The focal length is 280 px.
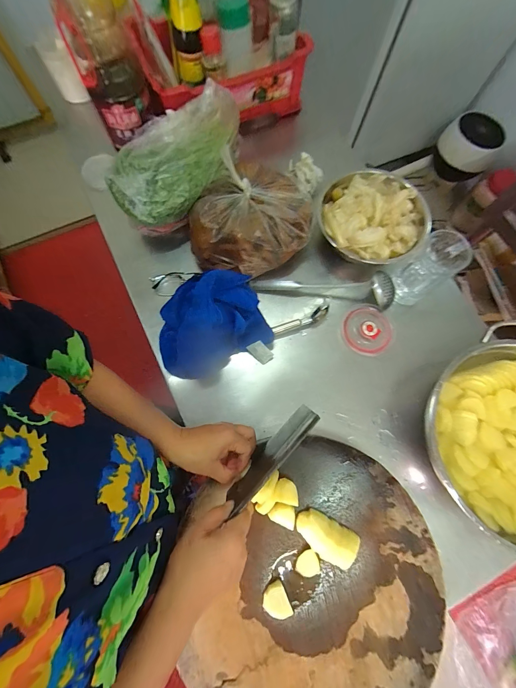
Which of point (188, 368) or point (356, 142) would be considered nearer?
point (188, 368)

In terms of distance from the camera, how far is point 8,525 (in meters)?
0.16

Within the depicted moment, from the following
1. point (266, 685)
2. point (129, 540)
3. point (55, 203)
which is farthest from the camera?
point (55, 203)

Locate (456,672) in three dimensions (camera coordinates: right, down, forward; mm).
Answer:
(771, 1277, 1105)

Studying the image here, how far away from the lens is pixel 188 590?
10.88 inches

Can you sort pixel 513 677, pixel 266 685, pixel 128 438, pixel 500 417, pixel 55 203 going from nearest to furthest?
pixel 128 438 → pixel 266 685 → pixel 500 417 → pixel 513 677 → pixel 55 203

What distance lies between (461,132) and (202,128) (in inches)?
54.94

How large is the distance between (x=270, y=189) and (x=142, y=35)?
0.34m

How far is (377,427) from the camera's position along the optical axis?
501 millimetres

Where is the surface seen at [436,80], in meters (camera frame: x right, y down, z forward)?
(0.704, -1.043, 1.125)

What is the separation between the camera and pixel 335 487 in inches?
17.13

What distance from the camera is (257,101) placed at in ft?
2.12

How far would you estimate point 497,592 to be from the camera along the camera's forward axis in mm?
1084

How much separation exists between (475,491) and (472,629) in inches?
46.82

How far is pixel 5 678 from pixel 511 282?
5.490 feet

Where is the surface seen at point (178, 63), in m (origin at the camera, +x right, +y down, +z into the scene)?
(-0.169, -0.592, 0.601)

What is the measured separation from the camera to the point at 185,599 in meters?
0.27

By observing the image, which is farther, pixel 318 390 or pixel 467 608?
pixel 467 608

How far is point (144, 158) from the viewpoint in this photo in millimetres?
502

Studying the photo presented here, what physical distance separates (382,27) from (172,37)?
2.649 feet

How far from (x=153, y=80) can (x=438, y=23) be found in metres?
1.07

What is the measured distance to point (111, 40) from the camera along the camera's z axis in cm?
47.7

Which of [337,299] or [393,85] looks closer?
[337,299]
